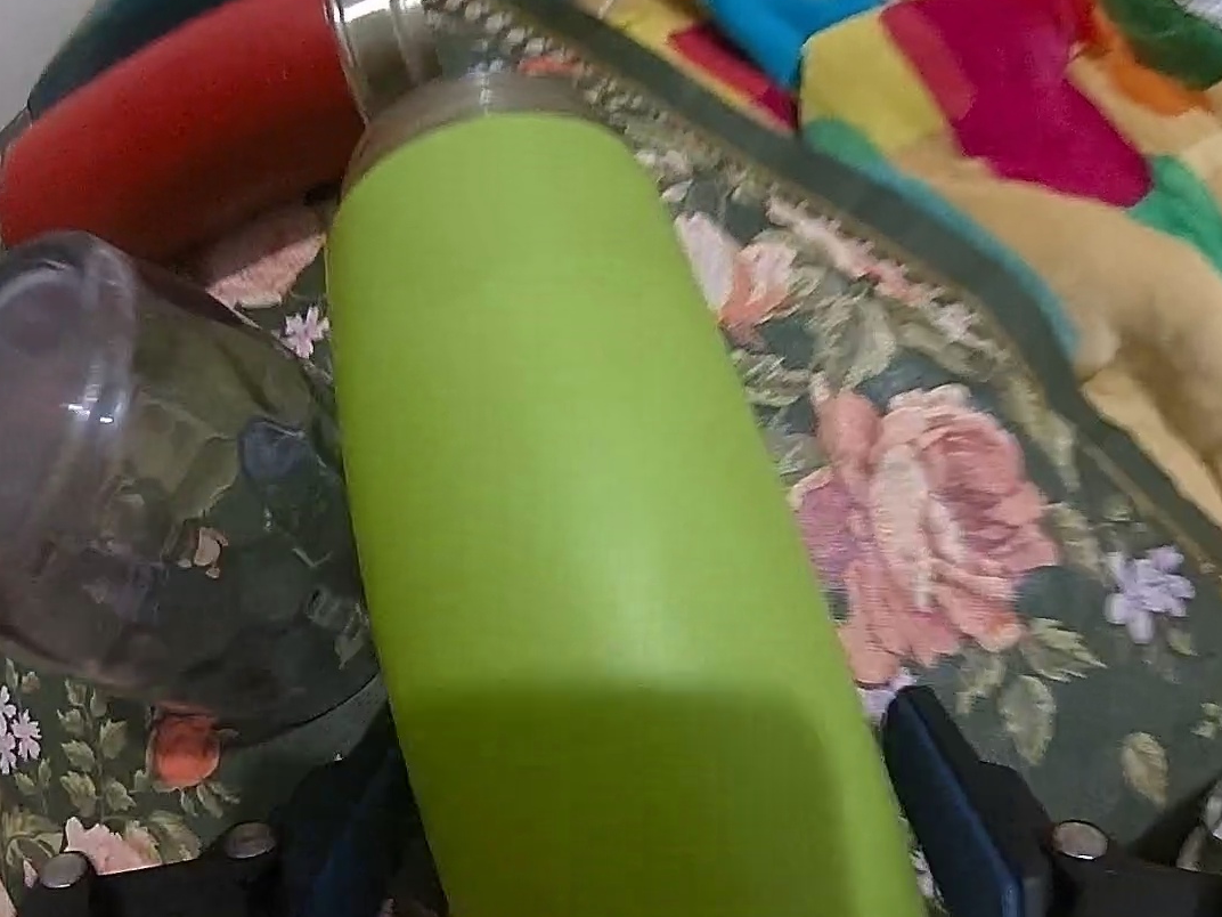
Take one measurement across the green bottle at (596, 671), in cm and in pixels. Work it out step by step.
Real size: about 5.3 cm
Edge pixels: (401, 736), (820, 597)
Apparent size = sqrt((820 - 401)^2 + (736 - 597)^2) = 441 px
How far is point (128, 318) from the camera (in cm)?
6.3
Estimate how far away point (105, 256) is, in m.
0.064
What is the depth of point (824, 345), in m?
0.146
